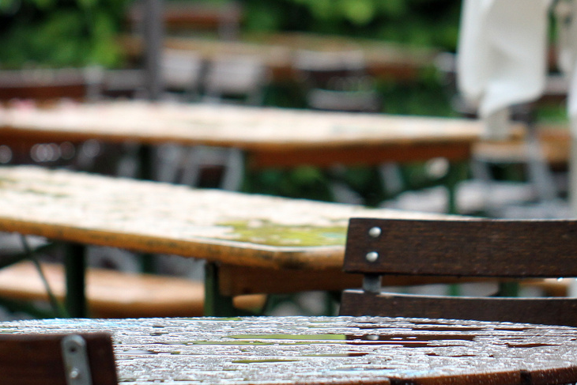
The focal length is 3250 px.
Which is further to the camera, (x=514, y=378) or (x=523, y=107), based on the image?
(x=523, y=107)

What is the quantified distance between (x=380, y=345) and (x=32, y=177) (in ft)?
13.5

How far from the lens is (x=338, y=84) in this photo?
14048mm

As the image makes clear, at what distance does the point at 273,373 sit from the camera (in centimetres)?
376

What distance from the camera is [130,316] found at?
8477mm

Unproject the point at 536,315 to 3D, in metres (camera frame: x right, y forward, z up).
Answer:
(0.40, 5.21, -0.20)

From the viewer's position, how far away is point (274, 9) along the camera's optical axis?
1940cm

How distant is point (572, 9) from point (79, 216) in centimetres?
189

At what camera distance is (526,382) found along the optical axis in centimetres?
370

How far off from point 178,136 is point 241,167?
78.8 inches

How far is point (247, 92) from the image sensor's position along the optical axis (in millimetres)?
16485

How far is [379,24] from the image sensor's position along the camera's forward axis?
1978 cm

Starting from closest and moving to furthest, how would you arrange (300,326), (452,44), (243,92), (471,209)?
(300,326), (471,209), (243,92), (452,44)

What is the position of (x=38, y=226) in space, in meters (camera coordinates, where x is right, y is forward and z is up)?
(-0.48, 6.20, -0.06)

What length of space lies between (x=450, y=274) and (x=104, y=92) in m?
7.16

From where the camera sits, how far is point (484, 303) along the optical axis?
5238 mm

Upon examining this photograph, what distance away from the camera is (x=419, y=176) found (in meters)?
15.5

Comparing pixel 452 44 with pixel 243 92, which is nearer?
pixel 243 92

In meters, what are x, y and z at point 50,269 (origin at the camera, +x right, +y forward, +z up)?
(-0.75, 10.31, -0.25)

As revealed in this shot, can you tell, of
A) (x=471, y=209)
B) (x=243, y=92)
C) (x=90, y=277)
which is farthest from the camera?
(x=243, y=92)

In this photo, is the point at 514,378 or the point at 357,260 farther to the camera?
the point at 357,260

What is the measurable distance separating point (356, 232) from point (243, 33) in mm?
13960

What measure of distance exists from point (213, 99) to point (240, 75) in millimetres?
3447
